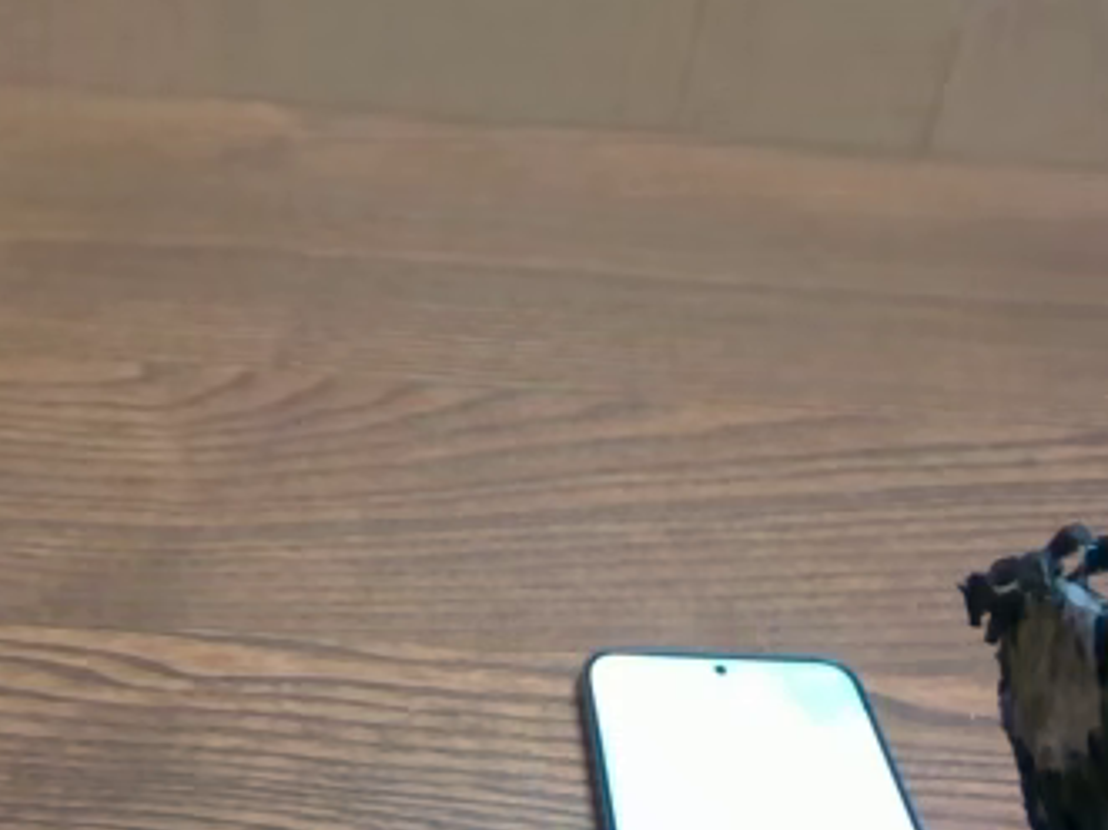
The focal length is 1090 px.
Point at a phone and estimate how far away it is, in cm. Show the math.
Pixel: (748, 771)
Edges: (594, 756), (888, 756)
Apparent size = 888 − 594 = 294 px
Real size ≈ 7.6 cm
Depth = focal length × real size ÷ apparent size = 1090 × 7.6 ÷ 294 = 28.2 cm
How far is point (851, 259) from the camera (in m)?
0.514
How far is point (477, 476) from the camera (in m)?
0.364
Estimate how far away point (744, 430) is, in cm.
39.6
